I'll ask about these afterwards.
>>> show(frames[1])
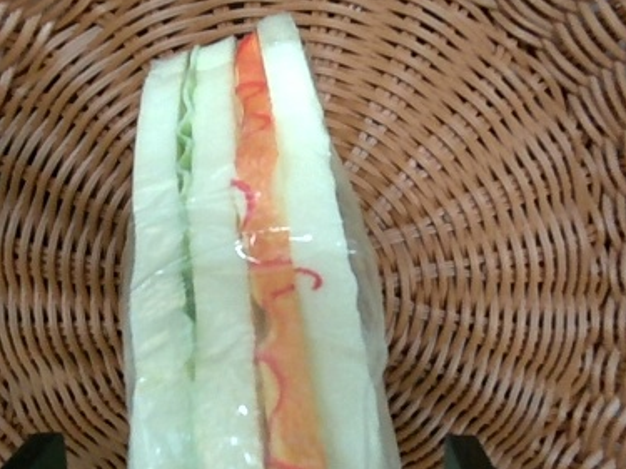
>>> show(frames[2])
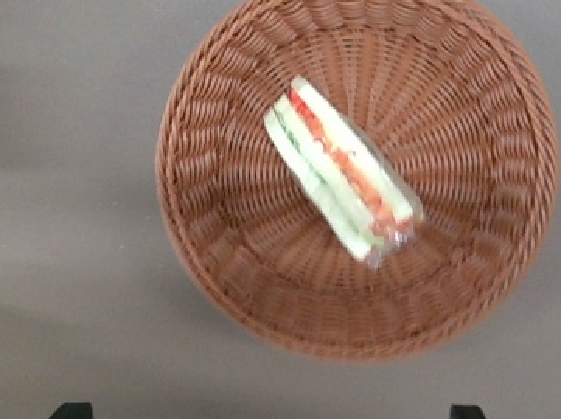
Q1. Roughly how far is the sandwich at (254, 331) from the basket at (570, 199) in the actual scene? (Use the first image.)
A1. Best guess: 13.3 centimeters.

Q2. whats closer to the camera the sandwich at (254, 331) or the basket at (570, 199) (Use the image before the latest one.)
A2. The sandwich is in front.

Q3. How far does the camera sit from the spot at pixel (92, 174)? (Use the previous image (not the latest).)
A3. Maybe 21.4 centimeters.

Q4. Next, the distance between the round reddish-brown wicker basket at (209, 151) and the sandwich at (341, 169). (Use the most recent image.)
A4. I'd say 12.9 centimeters.

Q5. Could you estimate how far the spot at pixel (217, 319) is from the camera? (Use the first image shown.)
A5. Maybe 12.9 centimeters.

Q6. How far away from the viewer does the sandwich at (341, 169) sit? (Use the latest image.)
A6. Approximately 39.5 centimeters.

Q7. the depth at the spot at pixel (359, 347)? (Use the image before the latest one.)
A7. 12.6 centimeters from the camera.

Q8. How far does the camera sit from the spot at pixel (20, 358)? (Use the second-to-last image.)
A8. That's 22.3 centimeters.

